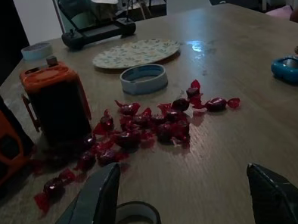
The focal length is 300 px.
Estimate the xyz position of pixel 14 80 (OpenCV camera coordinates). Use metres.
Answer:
(-0.294, -0.068, 0.678)

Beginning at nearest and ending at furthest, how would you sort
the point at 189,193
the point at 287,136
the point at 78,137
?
the point at 189,193 < the point at 287,136 < the point at 78,137

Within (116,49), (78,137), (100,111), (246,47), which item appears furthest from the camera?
(116,49)

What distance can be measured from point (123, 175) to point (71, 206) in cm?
22.8

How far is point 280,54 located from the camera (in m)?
0.53

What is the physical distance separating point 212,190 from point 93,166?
137mm

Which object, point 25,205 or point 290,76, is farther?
point 290,76

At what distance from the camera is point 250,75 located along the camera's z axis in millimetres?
473

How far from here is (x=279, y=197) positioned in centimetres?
8.1

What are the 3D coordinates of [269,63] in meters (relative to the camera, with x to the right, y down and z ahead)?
(0.201, -0.080, 0.504)

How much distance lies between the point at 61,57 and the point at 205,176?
0.62 m

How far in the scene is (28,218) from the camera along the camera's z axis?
0.27 m

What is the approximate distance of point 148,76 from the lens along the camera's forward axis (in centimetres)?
55.2

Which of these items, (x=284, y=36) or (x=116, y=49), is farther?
(x=116, y=49)

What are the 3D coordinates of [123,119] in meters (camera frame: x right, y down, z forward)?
(-0.033, 0.011, 0.402)

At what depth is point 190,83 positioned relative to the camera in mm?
490

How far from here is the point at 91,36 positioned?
2.770 ft

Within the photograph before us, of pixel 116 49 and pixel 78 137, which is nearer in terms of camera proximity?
pixel 78 137

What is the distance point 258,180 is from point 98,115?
0.36 metres

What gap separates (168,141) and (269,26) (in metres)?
0.51

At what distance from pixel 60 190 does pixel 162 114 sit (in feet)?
0.53

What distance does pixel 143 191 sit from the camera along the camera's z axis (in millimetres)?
279

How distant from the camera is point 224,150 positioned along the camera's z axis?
12.34 inches
